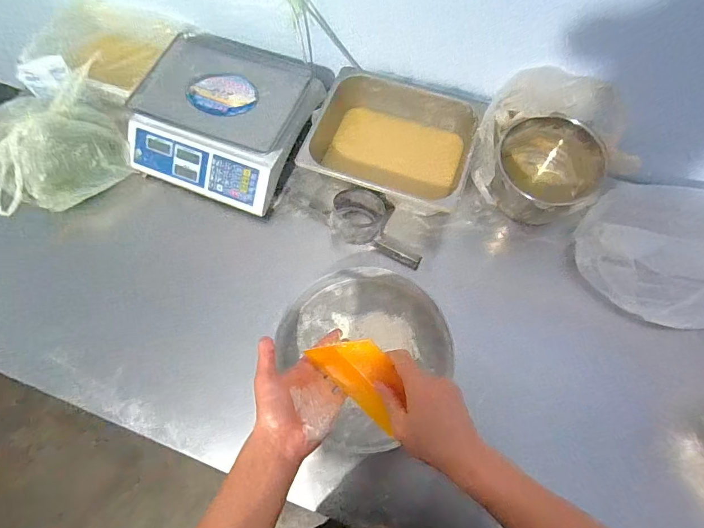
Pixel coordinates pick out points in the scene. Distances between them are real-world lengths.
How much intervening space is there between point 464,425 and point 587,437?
1.522 ft

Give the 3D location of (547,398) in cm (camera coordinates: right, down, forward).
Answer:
(38.7, 26.4, 78.2)

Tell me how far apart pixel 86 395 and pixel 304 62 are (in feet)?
2.594

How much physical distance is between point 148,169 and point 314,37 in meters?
0.458

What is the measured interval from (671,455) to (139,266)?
107.5 cm

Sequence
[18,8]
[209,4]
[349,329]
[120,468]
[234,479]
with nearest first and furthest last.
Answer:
[234,479] < [349,329] < [209,4] < [120,468] < [18,8]

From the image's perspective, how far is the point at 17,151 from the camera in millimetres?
765

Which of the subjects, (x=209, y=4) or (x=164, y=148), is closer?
(x=164, y=148)

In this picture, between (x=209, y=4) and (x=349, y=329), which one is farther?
(x=209, y=4)

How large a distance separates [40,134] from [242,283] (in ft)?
1.529

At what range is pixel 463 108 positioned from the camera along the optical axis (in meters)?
0.798

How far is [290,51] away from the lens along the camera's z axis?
0.998 meters

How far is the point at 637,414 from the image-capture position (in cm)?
70.8

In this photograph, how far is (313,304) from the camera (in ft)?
2.470

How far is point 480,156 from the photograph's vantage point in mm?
792

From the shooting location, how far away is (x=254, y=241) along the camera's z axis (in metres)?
0.844

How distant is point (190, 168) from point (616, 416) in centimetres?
95.2

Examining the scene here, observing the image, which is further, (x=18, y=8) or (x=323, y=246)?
(x=18, y=8)

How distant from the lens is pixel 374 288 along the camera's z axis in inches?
29.50

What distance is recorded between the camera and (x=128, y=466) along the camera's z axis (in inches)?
57.30

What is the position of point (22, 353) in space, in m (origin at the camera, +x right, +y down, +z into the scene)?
(-0.635, 0.171, 0.779)

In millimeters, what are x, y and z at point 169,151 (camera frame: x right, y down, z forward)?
(-380, -235, 829)

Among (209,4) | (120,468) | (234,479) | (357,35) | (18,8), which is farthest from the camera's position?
(18,8)
